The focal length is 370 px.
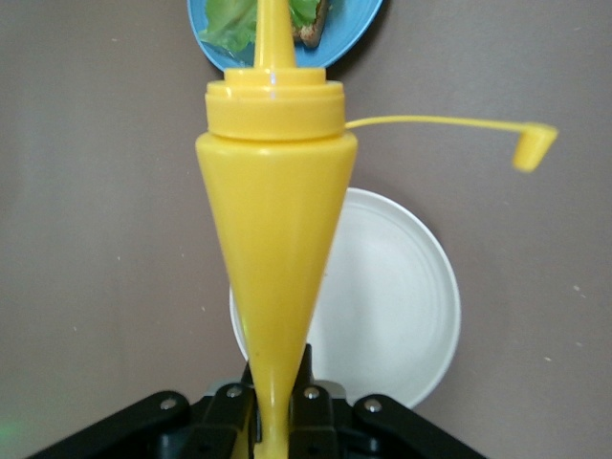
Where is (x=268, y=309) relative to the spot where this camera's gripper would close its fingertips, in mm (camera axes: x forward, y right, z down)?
(-59, -1, -38)

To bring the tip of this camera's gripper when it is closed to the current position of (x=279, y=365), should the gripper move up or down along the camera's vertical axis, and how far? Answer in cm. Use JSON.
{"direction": "up", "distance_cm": 1.8}

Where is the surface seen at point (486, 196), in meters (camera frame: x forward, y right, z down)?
(0.296, 0.143, -0.028)

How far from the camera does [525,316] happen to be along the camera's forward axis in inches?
11.30

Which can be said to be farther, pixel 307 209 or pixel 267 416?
pixel 267 416

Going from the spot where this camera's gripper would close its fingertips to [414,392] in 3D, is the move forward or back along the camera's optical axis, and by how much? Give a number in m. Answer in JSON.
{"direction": "forward", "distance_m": 0.127}

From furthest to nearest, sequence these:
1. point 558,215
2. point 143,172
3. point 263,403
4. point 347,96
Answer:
point 143,172
point 347,96
point 558,215
point 263,403

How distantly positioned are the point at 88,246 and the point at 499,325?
0.44 metres

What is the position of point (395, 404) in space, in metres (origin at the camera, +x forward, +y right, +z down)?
(0.110, 0.026, 0.052)

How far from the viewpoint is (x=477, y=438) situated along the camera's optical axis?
298mm

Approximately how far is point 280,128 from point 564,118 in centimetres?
28.4

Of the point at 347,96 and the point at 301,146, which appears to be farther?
the point at 347,96

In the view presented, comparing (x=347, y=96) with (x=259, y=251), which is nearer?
(x=259, y=251)

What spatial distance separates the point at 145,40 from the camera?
1.328 feet

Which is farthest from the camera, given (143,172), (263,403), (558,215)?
(143,172)

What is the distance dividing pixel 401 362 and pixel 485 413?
76 millimetres

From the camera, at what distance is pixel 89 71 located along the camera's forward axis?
0.43 m

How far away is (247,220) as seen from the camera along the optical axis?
3.69 inches

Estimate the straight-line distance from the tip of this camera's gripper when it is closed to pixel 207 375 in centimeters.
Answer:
25.3

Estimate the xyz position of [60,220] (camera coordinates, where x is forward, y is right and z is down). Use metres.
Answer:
(0.449, -0.303, -0.013)

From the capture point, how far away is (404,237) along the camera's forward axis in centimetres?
30.4

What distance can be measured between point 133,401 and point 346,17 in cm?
45.2

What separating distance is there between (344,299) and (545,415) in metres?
0.18

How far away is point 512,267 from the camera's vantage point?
29.0 cm

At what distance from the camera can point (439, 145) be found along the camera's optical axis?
0.31m

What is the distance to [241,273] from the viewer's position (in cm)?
10.2

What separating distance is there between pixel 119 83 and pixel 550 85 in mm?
428
